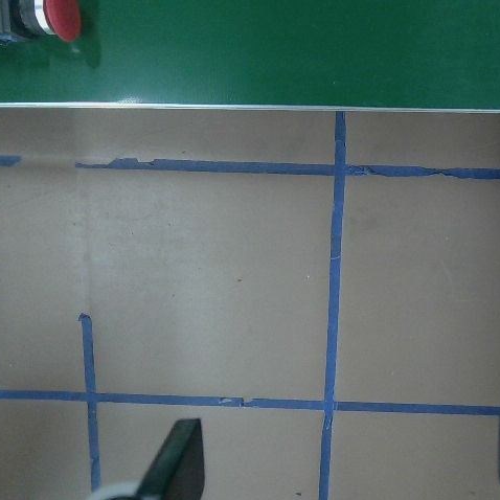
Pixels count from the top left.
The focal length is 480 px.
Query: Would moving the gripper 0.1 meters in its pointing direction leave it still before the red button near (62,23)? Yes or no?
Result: Yes
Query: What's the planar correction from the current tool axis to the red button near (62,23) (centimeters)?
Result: 19.6 centimeters to the left; 20.7 centimeters up
